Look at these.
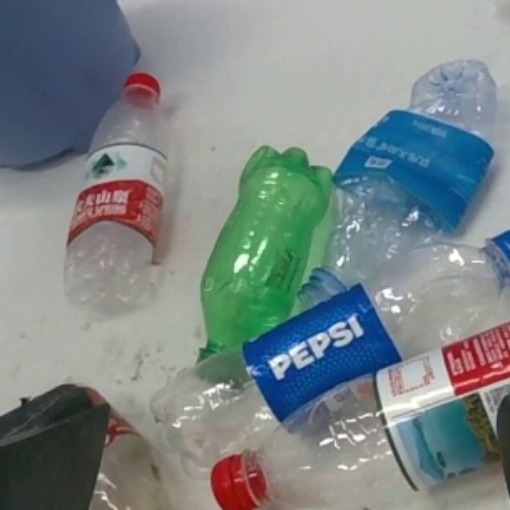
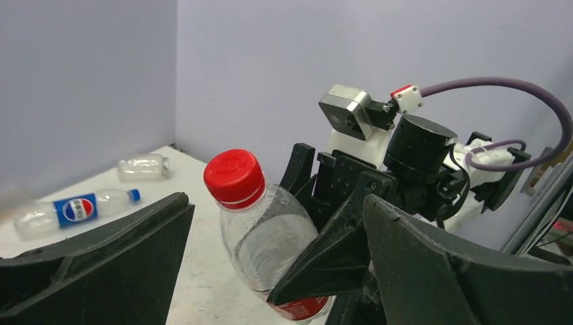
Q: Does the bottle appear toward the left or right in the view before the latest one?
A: left
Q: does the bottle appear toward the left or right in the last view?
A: left
